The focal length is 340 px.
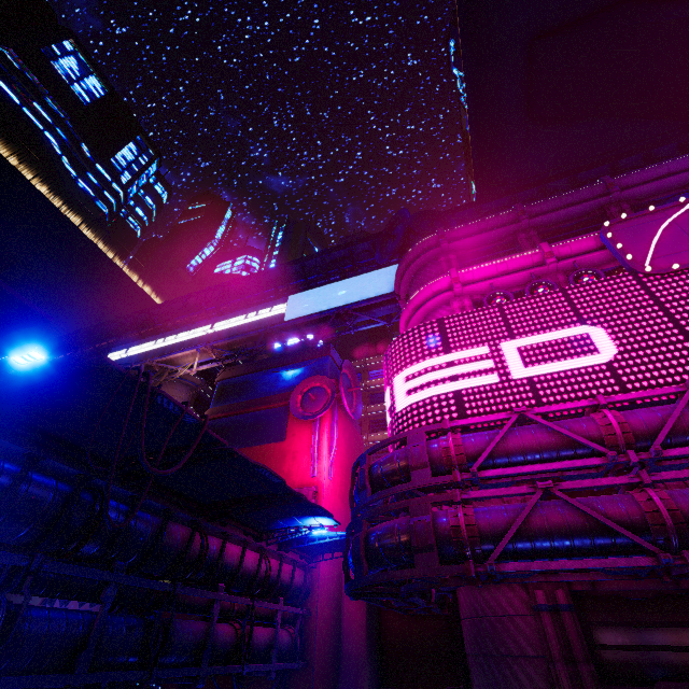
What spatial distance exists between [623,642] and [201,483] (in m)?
14.0

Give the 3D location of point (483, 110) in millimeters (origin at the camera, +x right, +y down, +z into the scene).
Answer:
(19109, -32094, 47219)

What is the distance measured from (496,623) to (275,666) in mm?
10815

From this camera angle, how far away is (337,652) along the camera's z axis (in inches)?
821

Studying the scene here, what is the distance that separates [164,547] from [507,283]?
20620 millimetres

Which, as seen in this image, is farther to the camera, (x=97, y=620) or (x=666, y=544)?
(x=97, y=620)

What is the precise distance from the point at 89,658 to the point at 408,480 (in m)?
10.5

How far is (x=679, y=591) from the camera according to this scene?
10.4m

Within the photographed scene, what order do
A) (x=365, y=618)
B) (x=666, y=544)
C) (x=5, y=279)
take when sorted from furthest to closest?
(x=5, y=279)
(x=365, y=618)
(x=666, y=544)

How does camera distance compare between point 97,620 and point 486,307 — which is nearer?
point 97,620

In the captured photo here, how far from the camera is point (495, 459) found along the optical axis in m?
11.8

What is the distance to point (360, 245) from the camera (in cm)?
3603

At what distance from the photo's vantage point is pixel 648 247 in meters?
16.1

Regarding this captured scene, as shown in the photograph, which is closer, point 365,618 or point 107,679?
point 107,679

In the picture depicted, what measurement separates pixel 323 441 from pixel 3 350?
272ft

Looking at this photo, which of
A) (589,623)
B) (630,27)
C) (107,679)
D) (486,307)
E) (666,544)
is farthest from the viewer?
(630,27)

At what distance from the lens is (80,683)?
348 inches

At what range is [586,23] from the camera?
3669cm

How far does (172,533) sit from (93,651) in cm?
368

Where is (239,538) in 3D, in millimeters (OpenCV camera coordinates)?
(-4799, 8884, 15750)

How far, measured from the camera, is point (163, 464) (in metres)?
10.7

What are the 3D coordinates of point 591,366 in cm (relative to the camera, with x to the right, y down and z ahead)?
(977, 87, 1362)

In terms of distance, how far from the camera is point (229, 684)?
1906cm
